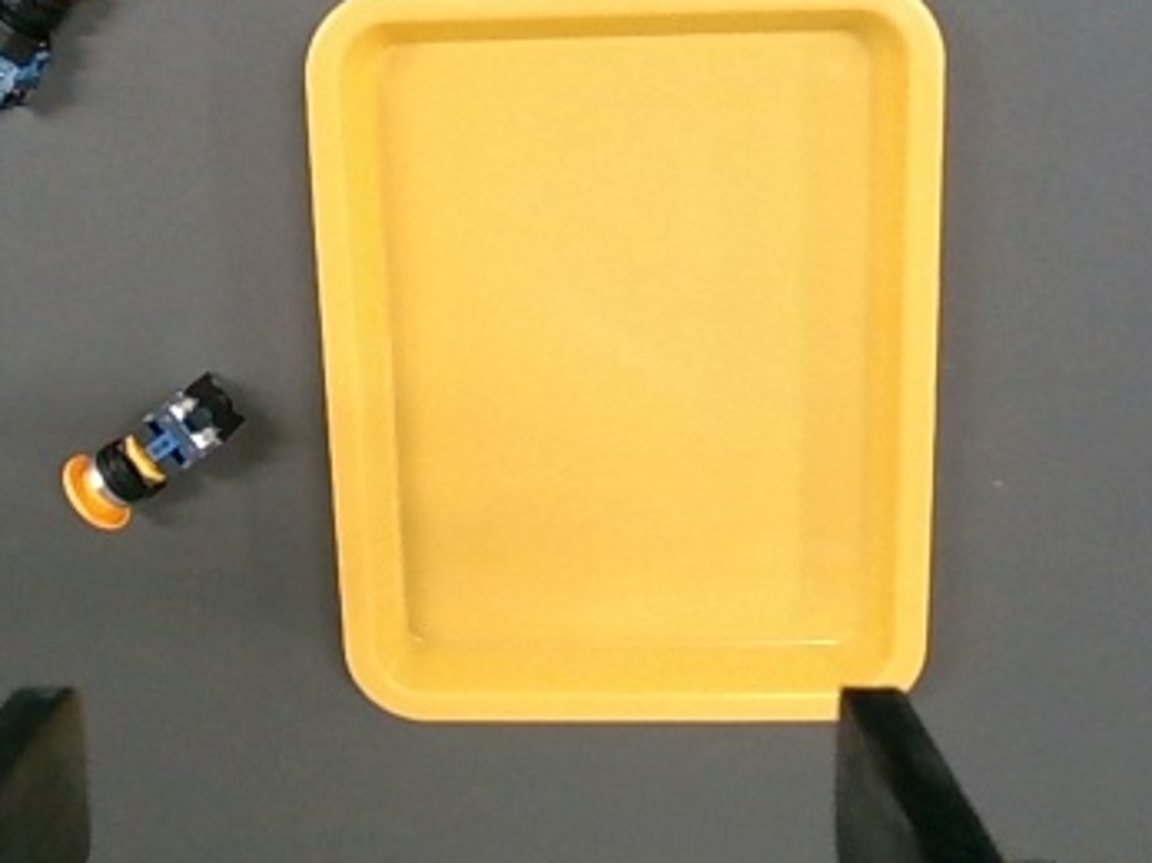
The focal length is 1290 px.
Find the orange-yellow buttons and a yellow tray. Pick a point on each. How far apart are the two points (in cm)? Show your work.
Orange-yellow buttons: pixel (14, 18), depth ~ 54.7 cm
Yellow tray: pixel (629, 340), depth ~ 57.9 cm
Difference across the image ~ 29.9 cm
Depth difference = 57.9 - 54.7 = 3.2 cm
Total distance = sqrt(difference across the image**2 + depth difference**2) = sqrt(29.9**2 + 3.2**2) = 30.1 cm
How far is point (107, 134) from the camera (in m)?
0.582
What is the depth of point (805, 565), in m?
0.596
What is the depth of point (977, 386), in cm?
57.7
